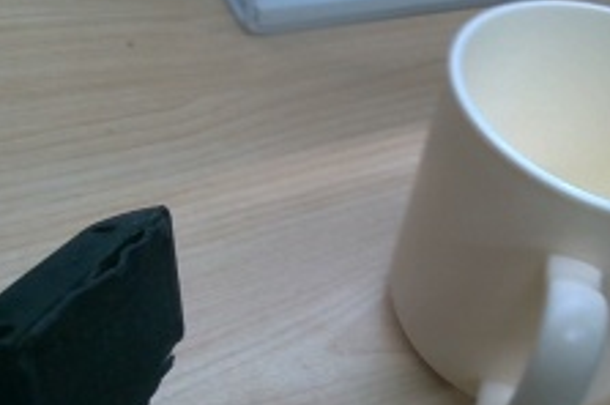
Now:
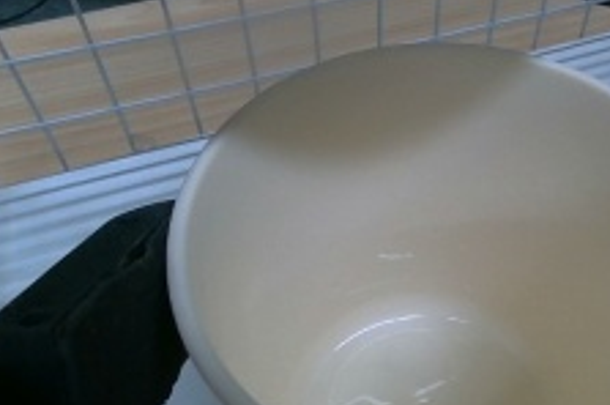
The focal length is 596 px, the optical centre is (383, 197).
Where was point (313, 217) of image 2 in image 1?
out of view
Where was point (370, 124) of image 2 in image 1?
out of view
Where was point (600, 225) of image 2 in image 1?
out of view
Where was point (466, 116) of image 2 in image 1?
out of view
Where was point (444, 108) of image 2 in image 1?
out of view
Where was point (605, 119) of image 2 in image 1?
out of view
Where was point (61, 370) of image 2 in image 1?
on the gripper
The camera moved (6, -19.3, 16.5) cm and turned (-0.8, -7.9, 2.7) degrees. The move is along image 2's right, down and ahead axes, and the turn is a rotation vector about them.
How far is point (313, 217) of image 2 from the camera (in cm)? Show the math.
Same point in image 1: out of view, so can't triangulate
Depth ≈ 11.4 cm
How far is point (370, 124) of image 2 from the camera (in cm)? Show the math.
Same point in image 1: out of view, so can't triangulate
Depth ≈ 10.8 cm
